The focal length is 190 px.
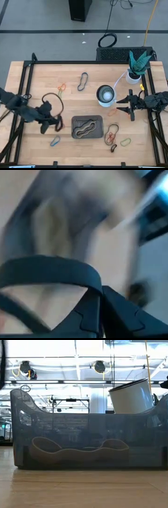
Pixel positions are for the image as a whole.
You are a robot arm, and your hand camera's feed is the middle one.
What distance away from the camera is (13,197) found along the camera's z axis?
0.353 meters

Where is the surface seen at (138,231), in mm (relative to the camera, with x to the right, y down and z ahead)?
(166, -68, 580)

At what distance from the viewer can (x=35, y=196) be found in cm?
38.6

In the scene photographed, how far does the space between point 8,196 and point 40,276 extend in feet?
1.001

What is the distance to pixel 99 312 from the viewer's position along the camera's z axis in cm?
8.3

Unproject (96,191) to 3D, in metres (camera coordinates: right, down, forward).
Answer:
(0.034, -0.175, 0.528)

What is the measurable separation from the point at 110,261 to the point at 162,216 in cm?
41.4

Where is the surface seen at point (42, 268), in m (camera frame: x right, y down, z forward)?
(-0.022, 0.008, 0.097)

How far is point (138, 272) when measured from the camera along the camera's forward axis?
1890mm

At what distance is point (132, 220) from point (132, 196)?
0.111 metres

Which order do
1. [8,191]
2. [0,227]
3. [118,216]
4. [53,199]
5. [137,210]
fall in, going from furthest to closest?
[137,210], [118,216], [53,199], [8,191], [0,227]

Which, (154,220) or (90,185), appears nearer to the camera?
(90,185)

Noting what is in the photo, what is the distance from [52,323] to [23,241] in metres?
0.148

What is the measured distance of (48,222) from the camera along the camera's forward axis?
14.73 inches

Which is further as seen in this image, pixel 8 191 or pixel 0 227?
pixel 8 191

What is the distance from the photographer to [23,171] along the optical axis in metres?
0.394

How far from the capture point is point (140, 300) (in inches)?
15.11

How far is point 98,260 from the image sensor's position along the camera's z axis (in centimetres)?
43.0

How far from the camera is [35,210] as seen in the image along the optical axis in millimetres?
370

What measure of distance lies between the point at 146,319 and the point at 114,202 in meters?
0.533

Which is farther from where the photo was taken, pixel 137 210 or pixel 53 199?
pixel 137 210

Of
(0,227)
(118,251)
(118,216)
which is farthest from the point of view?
(118,216)

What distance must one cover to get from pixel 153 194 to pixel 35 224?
434 mm
